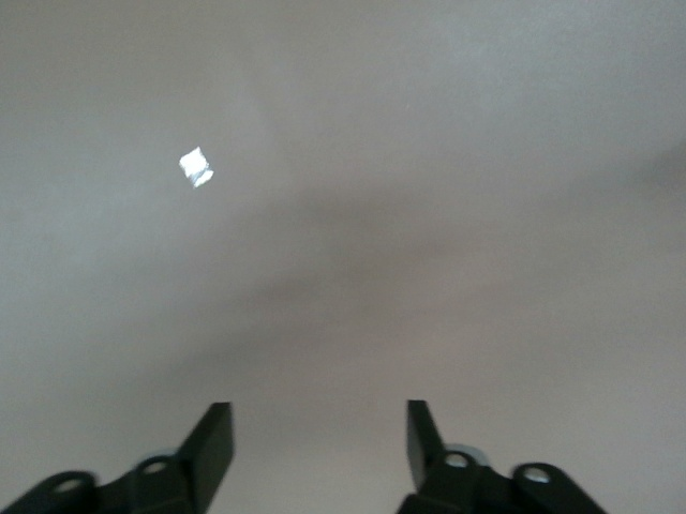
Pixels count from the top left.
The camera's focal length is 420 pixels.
- pixel (122, 274) rearward offset from pixel (615, 155): 9.4 cm
- lens-to-pixel (94, 438) distance: 55.2 cm
- pixel (553, 119) depth from viewpoint: 37.2 cm
- pixel (612, 77) distance to camera: 35.6 cm
- depth at pixel (625, 152): 37.4 cm
